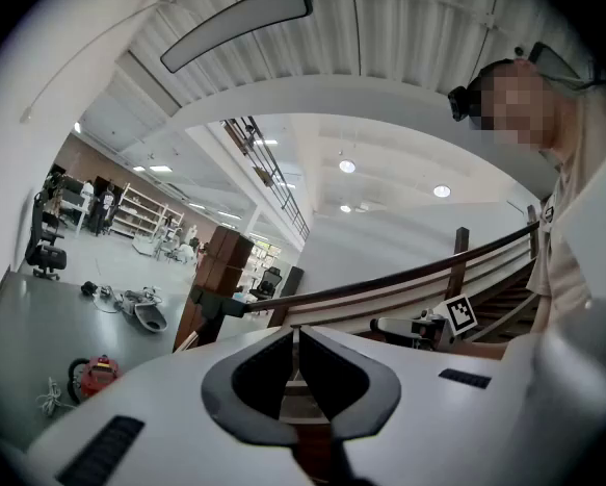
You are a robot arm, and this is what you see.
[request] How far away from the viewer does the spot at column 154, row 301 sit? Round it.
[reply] In camera coordinates, the spot at column 154, row 301 has a depth of 5 ft.
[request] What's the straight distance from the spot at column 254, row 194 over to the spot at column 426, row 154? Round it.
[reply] The spot at column 254, row 194 and the spot at column 426, row 154 are 15 ft apart.
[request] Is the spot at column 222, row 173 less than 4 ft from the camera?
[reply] no
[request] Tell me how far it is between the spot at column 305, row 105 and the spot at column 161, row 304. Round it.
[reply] Going straight from the spot at column 305, row 105 to the spot at column 161, row 304 covers 10 ft.
